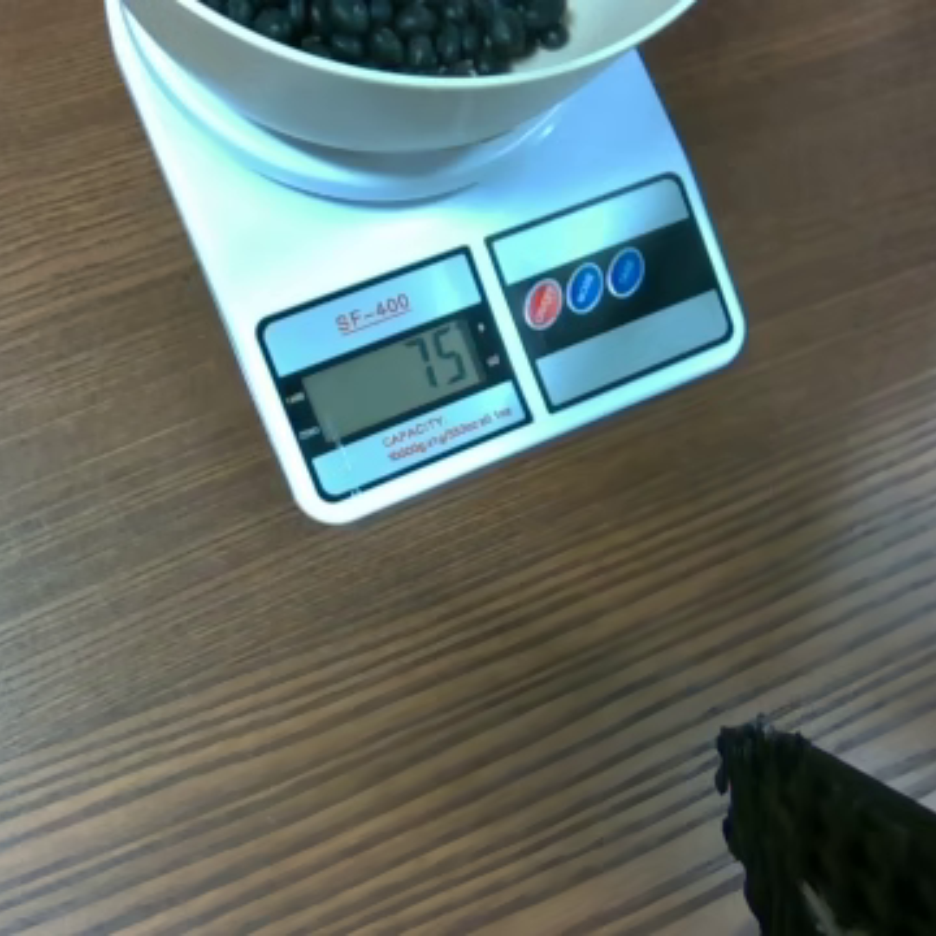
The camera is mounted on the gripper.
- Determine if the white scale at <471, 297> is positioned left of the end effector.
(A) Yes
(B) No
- B
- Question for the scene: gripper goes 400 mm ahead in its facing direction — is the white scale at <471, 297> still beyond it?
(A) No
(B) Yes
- A
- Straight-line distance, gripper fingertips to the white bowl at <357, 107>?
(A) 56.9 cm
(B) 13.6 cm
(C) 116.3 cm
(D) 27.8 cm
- B
